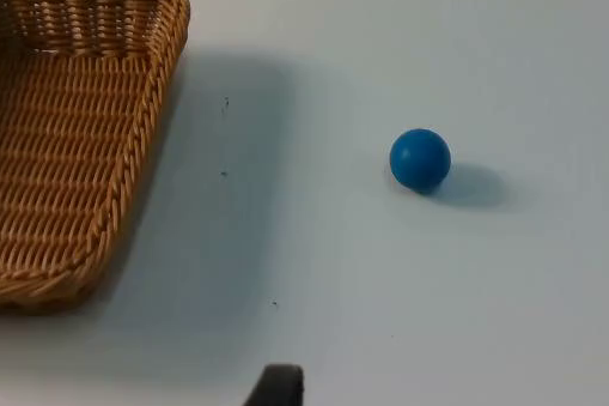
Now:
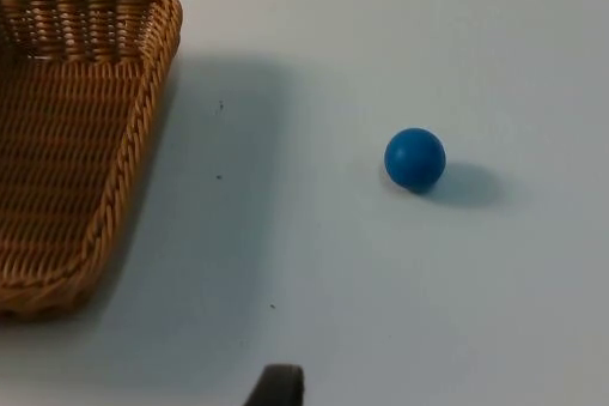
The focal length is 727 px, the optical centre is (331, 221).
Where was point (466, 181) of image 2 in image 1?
[471, 182]
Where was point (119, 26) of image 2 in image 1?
[126, 22]
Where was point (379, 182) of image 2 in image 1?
[385, 183]
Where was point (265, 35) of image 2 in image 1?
[272, 33]
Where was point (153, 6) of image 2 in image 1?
[161, 2]
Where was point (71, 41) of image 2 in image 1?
[78, 35]
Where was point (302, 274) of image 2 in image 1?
[305, 273]
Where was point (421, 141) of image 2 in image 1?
[427, 142]
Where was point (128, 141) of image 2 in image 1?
[134, 136]
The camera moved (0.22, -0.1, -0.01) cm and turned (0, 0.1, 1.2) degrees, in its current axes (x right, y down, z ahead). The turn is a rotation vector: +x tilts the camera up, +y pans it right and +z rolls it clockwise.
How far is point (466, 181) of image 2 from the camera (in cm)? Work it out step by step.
Same point in image 1: (471, 182)
Lens distortion: small
With the camera's turn undone = (471, 182) rotated by (0, -0.1, -1.2) degrees = (469, 179)
Shift in x = 469 - 466 = 3 px, too small to triangulate
Depth by eye: about 51.1 cm
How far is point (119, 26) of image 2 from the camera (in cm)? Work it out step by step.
Same point in image 1: (126, 22)
Lens distortion: small
With the camera's turn undone = (126, 22) rotated by (0, -0.1, -1.2) degrees = (121, 26)
Shift in x = 121 - 119 = 2 px, too small to triangulate
Depth by eye: about 55.6 cm
